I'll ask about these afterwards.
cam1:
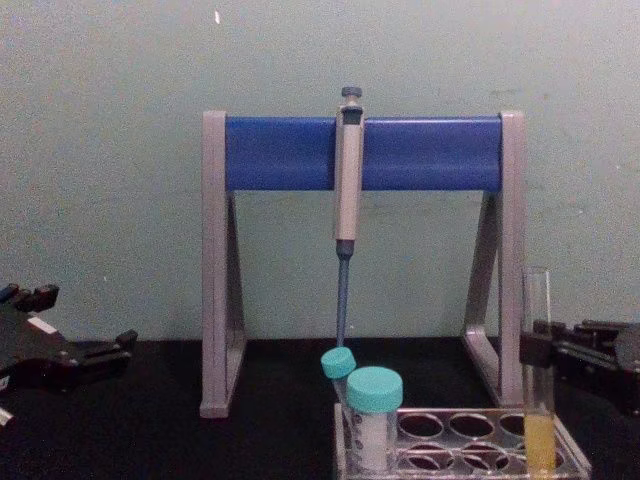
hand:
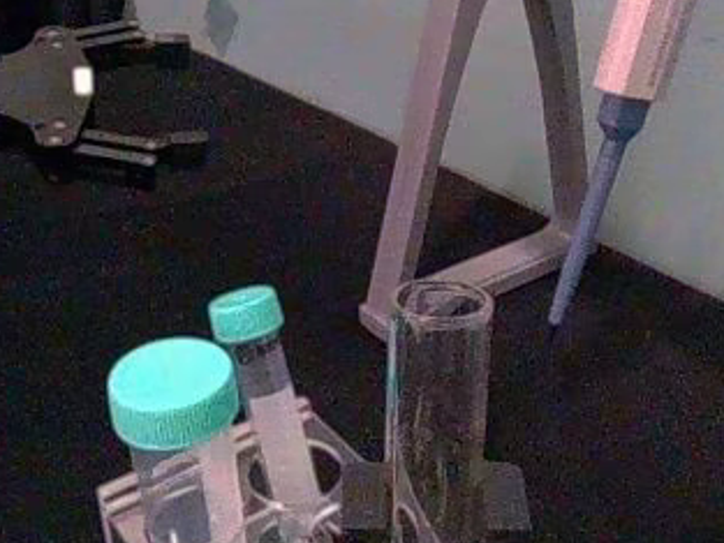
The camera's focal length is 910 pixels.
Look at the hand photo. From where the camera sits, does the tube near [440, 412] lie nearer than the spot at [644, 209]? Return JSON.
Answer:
{"result": true}
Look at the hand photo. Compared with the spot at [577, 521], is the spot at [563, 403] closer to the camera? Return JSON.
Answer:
{"result": false}
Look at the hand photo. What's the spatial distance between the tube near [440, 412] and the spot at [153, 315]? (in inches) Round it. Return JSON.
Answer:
{"result_in": 16}
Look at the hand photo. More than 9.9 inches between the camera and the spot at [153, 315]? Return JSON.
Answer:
{"result": true}
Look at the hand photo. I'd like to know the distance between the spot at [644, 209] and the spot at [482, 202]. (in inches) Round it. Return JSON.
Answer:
{"result_in": 5}
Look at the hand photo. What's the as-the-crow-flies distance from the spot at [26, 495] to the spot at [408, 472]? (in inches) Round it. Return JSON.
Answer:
{"result_in": 12}
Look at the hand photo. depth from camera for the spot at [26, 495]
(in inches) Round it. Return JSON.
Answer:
{"result_in": 16}
